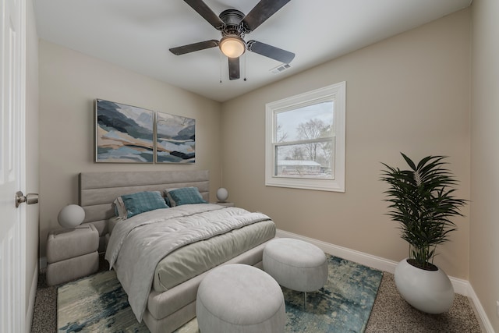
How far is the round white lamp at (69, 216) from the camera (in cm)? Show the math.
Opposite edges: (57, 216), (85, 216)
Physical span ≈ 30.4 cm
Apparent span = 85 - 57 = 28 px
Focal length ≈ 200 px
Depth = focal length · physical span / apparent span = 200 · 30.4 / 28 = 217.1 cm
